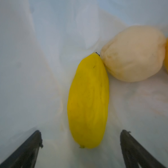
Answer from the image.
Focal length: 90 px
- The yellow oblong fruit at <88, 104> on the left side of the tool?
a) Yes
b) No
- b
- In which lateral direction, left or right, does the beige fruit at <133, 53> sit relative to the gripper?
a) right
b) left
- a
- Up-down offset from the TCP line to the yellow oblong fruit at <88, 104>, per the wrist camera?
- up 1.7 cm
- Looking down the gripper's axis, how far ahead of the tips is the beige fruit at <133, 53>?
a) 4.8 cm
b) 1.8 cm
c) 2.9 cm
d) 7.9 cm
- a
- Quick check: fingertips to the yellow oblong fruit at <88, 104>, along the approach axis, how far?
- 2.2 cm
